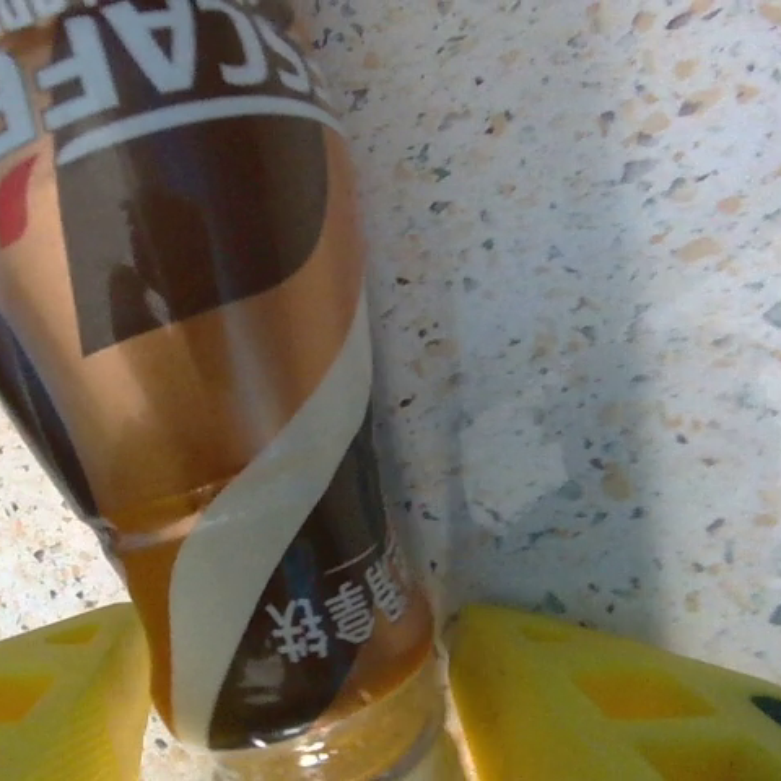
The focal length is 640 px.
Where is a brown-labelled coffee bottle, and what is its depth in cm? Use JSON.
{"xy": [197, 326], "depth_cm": 6.2}
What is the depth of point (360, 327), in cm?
7.3
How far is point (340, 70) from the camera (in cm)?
10.5
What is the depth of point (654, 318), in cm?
8.3
